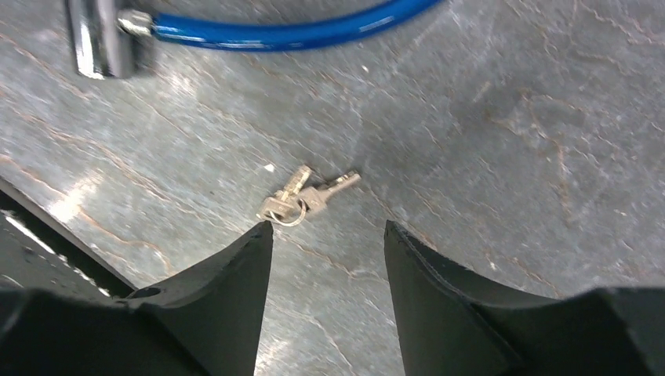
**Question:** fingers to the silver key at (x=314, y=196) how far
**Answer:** 45 mm

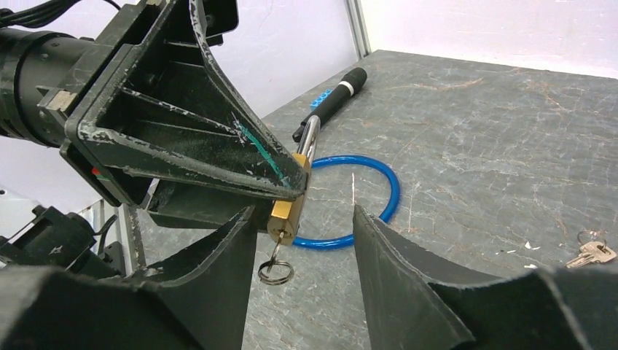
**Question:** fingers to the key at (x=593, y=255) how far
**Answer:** 293 mm

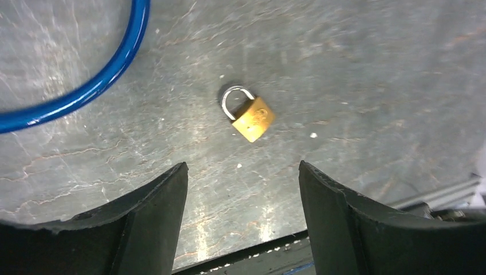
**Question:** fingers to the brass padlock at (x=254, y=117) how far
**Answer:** 96 mm

